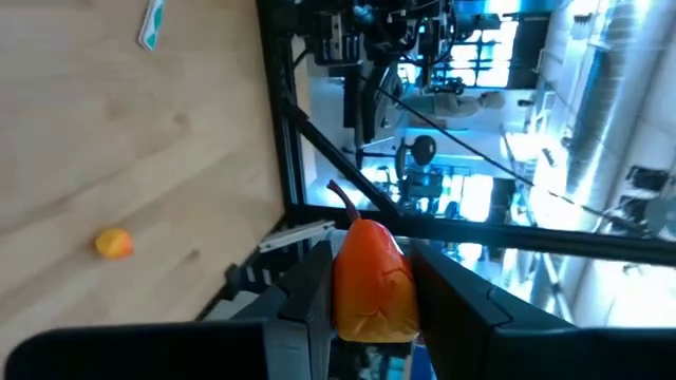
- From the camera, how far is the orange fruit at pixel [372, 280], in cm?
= 9.1
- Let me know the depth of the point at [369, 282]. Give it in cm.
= 9.1
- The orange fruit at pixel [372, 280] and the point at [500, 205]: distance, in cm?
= 483.4
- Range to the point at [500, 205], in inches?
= 175.3
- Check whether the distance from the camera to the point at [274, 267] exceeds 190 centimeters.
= no
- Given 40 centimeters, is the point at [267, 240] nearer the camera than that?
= no
